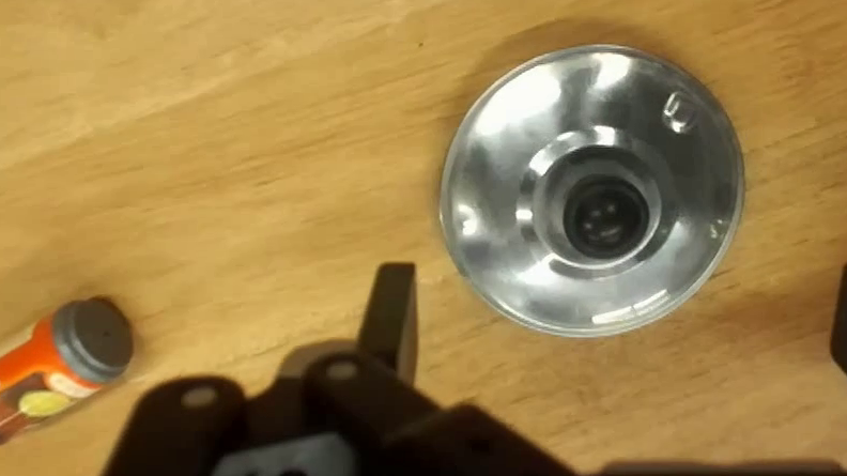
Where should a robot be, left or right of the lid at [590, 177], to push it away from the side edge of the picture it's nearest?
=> Right
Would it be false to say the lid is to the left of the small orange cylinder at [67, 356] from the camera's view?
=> Yes
